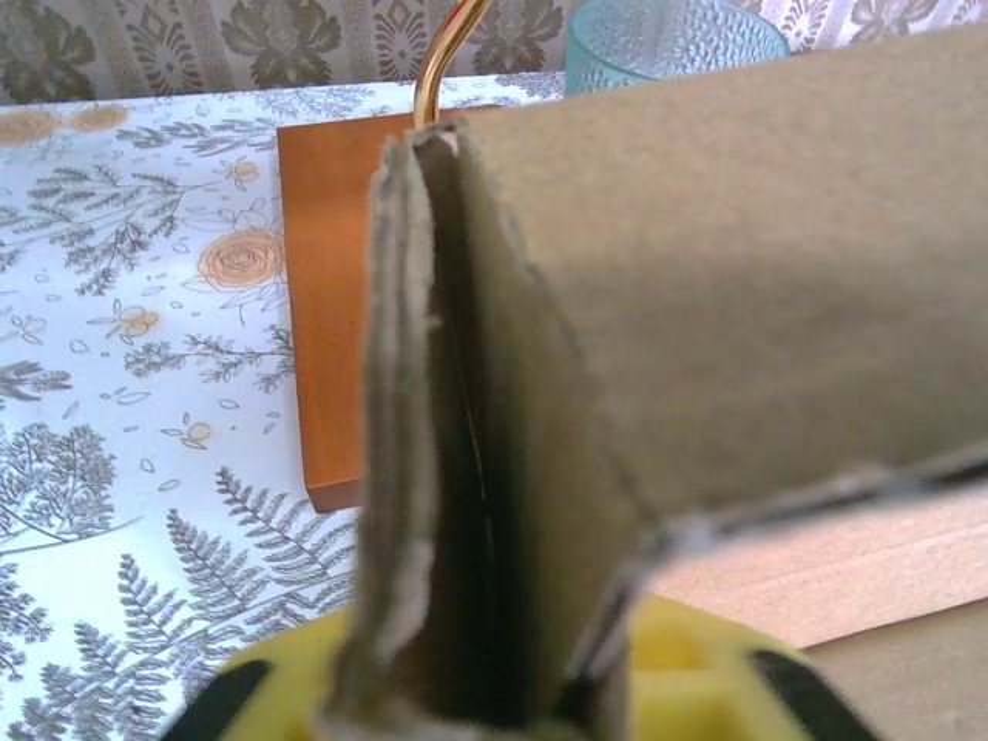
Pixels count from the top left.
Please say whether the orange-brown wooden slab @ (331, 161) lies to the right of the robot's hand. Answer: no
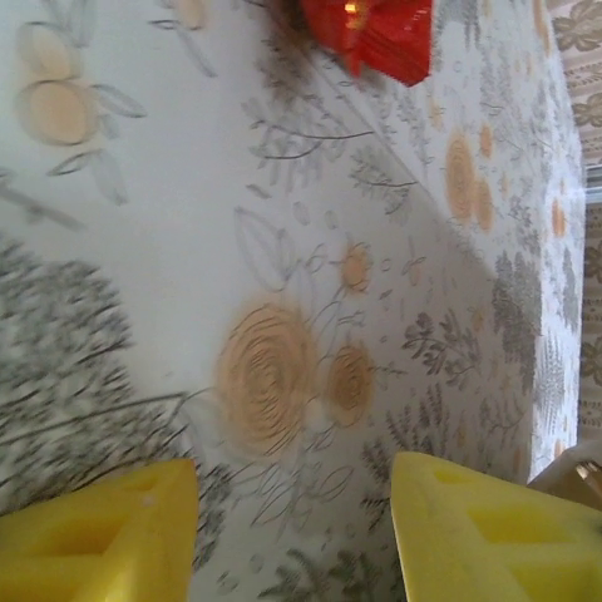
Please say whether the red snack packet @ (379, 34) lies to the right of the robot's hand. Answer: yes
